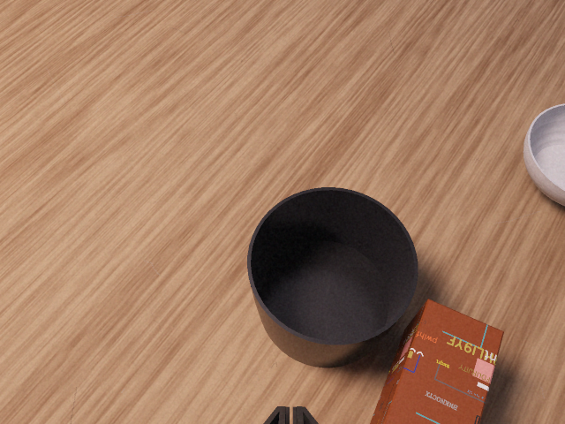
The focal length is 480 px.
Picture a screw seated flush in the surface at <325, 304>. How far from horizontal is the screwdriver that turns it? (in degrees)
90
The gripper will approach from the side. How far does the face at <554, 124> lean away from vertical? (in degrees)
28
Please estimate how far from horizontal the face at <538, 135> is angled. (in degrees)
56
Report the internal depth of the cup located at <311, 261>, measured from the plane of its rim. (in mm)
61
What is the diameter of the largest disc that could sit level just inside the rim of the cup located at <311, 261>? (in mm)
84
